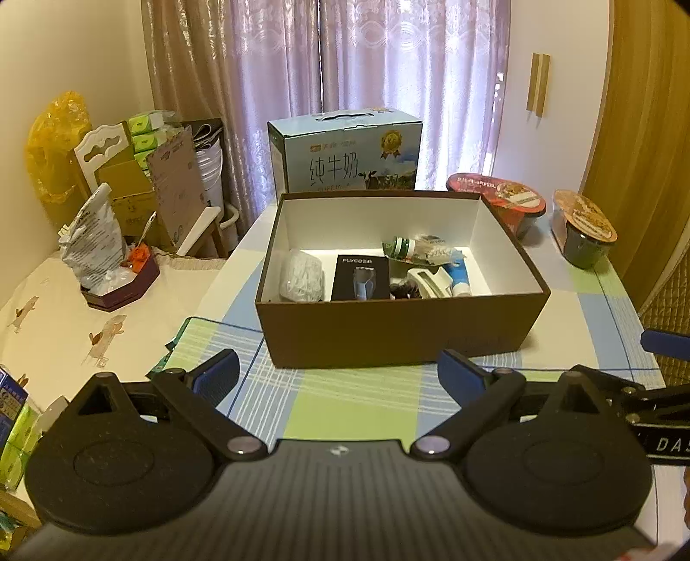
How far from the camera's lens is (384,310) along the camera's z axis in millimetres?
323

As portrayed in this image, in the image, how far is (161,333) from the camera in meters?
0.771

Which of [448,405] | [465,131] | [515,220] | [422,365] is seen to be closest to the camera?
[448,405]

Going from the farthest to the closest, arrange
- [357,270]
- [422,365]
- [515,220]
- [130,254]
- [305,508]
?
1. [130,254]
2. [515,220]
3. [357,270]
4. [422,365]
5. [305,508]

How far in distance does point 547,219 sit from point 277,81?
129.0 centimetres

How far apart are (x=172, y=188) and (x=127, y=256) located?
0.315 meters

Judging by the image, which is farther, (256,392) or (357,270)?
(357,270)

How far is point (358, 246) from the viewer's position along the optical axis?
1.859 feet

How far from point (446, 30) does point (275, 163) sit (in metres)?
1.113

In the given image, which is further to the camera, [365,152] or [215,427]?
[365,152]

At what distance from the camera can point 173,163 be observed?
3.502 ft

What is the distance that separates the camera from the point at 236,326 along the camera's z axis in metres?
0.449

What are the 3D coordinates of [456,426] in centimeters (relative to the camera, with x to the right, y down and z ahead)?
(2.7, 3.5, 6.5)

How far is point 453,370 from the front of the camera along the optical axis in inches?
4.69

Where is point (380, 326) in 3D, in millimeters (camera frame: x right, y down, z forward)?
(44, 55, 342)

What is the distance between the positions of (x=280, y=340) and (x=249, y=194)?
147.9 cm

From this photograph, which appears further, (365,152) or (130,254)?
(130,254)

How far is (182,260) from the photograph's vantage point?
1007 mm

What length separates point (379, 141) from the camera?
541 mm

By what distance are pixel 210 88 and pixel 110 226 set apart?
0.944 meters

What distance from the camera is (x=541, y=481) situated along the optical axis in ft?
0.137

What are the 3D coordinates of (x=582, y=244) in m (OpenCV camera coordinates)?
(0.458, -0.058, 0.477)

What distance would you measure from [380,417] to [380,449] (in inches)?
12.36
